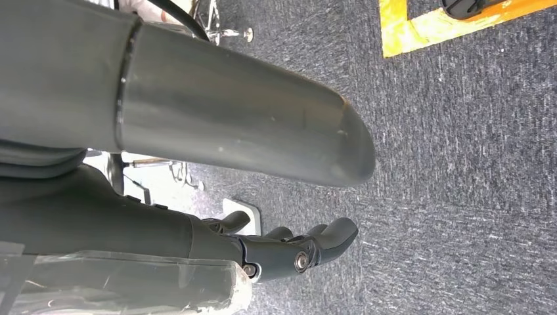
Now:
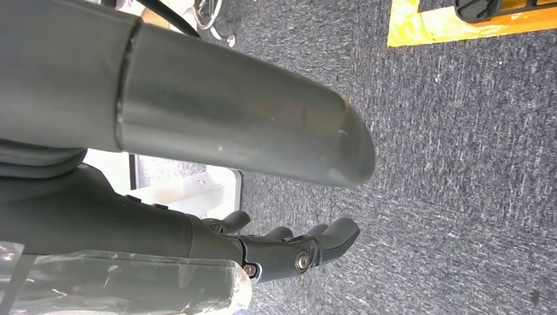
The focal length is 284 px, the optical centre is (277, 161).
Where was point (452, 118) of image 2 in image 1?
[465, 114]
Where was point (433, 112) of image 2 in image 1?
[444, 111]
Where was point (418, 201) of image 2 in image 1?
[448, 205]
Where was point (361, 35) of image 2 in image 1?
[356, 52]
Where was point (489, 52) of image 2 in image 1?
[487, 42]
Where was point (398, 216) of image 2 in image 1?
[430, 226]
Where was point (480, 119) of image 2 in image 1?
[495, 109]
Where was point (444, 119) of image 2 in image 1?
[457, 117]
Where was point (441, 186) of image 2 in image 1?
[469, 185]
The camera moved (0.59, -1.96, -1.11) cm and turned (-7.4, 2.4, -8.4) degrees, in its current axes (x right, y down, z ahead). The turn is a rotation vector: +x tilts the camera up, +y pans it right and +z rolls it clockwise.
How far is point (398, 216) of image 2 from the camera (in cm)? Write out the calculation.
In image 1: (430, 226)
Lens distortion: small
Without the rotation = (430, 226) rotated by (7.4, -2.4, 8.4) degrees = (404, 207)
Parallax in y = 207 - 216 = -9 px, too small to triangulate
Depth by eye ≈ 55.9 cm
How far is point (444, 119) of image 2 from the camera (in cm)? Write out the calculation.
In image 1: (457, 117)
Lens distortion: small
Without the rotation = (457, 117) rotated by (7.4, -2.4, 8.4) degrees = (452, 106)
Parallax in y = 106 - 119 = -13 px
Pixels from centre = 106 - 161 = -55 px
Depth = (focal length · move down - pixels from centre · move ahead) / parallax = (284 · (-1.96) - (-55) · (-1.11)) / (-13) = (-556.64 - 61.05) / (-13) = -617.69 / (-13) = 47.5 cm
